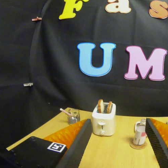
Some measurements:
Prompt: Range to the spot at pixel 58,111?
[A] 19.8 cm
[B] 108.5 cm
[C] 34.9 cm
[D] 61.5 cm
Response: B

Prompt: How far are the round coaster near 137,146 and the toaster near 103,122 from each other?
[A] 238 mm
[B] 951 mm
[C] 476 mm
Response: A

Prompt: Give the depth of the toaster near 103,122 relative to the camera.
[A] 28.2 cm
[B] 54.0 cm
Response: B

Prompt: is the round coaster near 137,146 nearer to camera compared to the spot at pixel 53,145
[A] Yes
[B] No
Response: B

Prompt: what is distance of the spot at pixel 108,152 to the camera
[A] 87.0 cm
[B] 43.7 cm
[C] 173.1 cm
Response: B

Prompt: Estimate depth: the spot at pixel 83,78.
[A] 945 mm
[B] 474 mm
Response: A

